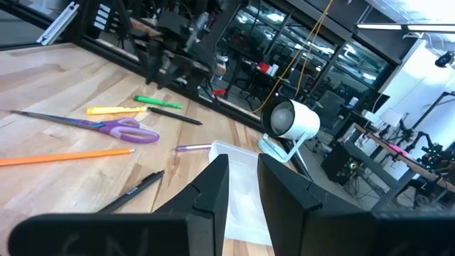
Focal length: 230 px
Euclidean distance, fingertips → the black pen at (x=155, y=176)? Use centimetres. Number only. 26.5
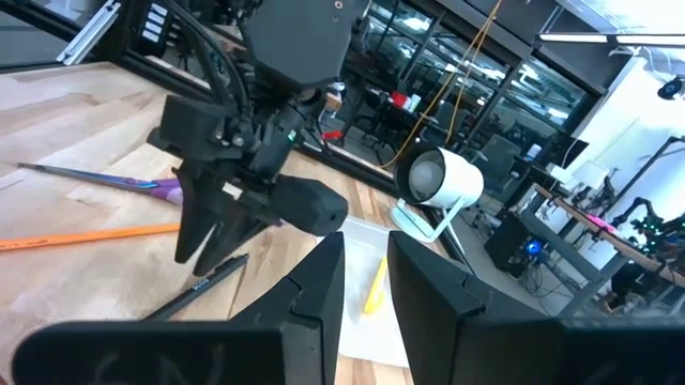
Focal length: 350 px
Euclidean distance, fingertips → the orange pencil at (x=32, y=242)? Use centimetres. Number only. 28.4
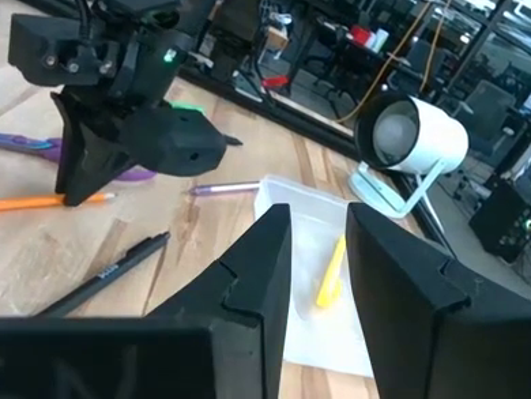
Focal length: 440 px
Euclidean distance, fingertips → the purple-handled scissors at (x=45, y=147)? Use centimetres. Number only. 34.8
